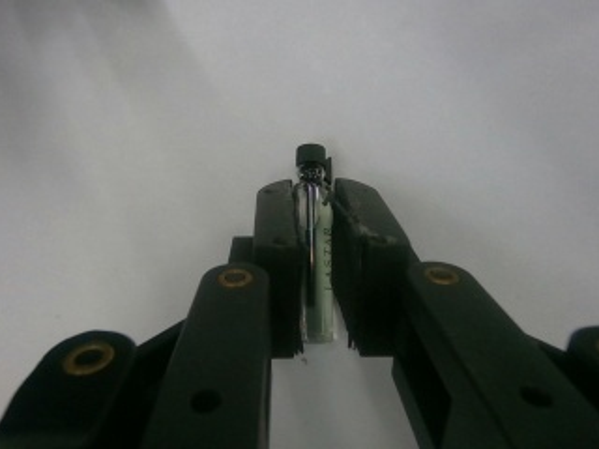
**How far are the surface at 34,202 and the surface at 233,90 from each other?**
8.3 cm

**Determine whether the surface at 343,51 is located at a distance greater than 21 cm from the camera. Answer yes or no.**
no

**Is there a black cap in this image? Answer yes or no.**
yes

